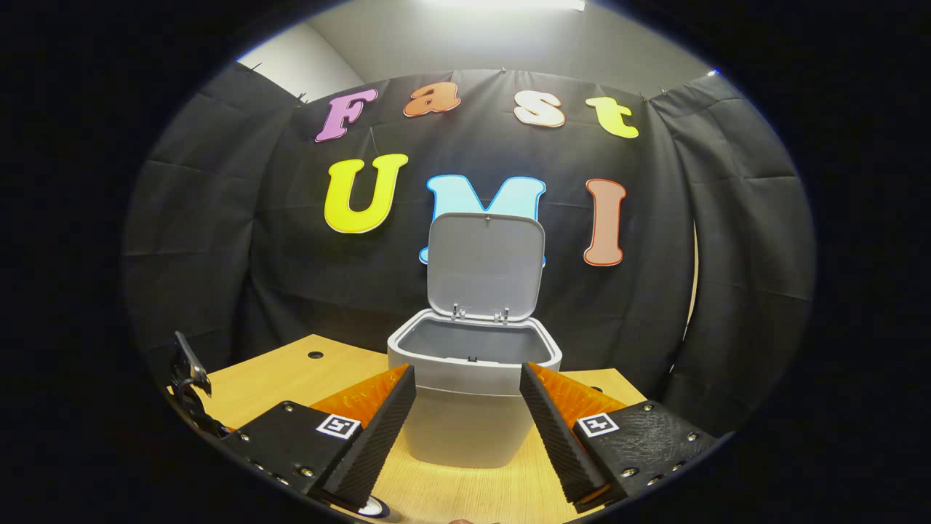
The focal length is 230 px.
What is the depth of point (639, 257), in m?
0.60
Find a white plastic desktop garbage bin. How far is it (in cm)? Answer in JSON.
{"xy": [467, 340], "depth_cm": 40.7}
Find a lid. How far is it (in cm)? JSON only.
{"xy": [486, 246], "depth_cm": 37.1}
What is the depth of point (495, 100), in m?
0.61
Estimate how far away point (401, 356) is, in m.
0.23
